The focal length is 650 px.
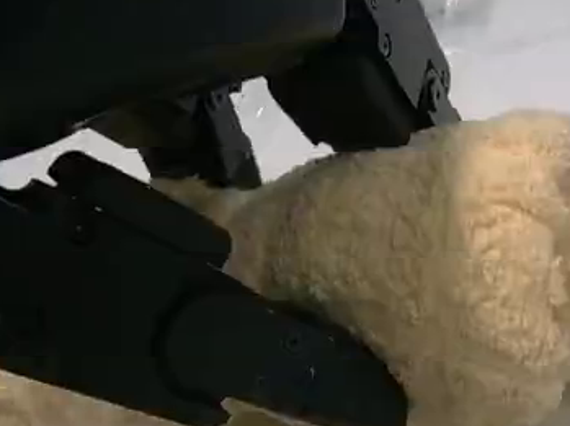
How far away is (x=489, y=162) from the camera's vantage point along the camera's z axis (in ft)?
0.364

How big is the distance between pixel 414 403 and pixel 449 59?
0.196 metres

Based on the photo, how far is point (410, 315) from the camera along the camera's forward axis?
116mm

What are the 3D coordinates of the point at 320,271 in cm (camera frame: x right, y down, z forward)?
(0.7, 1.1, 12.3)

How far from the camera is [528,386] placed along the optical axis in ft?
0.377

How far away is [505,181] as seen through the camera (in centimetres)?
10.9

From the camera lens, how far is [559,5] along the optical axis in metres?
0.274

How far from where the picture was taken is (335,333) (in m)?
0.121

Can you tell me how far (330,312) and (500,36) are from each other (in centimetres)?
20.2

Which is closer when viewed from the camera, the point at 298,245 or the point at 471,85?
the point at 298,245

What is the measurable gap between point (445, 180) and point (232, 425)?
10.3cm

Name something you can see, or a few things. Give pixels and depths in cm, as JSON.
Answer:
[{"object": "towel", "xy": [461, 257], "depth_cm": 10.8}]

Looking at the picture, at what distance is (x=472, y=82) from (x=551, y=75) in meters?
0.034

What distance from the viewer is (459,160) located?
113mm

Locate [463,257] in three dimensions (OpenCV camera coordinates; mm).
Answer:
(30, 8, 108)

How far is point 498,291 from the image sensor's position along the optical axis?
107 millimetres

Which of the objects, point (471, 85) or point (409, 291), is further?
point (471, 85)
